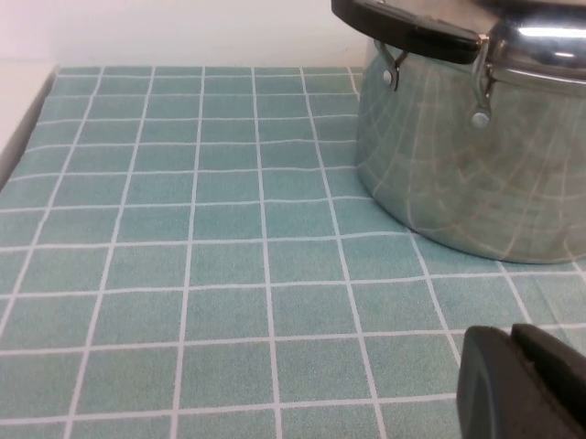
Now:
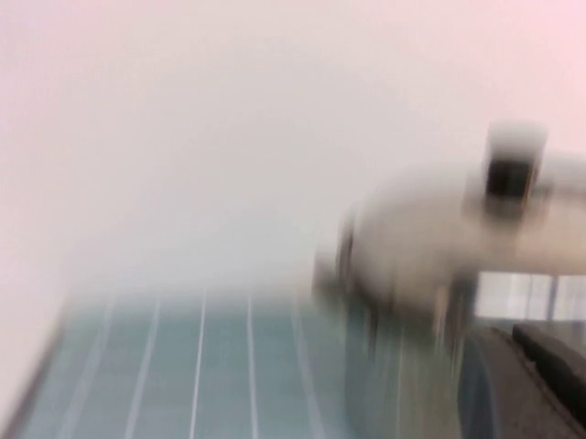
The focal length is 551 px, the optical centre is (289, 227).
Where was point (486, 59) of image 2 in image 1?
out of view
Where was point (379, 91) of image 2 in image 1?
out of view
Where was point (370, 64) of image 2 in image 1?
out of view
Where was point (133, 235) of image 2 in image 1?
out of view
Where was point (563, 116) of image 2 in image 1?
out of view
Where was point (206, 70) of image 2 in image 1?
out of view
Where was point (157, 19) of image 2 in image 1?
out of view
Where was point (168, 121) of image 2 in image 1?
out of view
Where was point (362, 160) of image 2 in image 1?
out of view
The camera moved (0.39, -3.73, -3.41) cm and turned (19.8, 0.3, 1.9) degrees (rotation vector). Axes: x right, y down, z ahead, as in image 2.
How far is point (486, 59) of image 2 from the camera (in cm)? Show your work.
Match in image 1: out of view, so can't triangulate
Depth ≈ 58.7 cm
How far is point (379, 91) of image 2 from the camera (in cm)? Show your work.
Match in image 1: out of view, so can't triangulate
Depth ≈ 59.1 cm
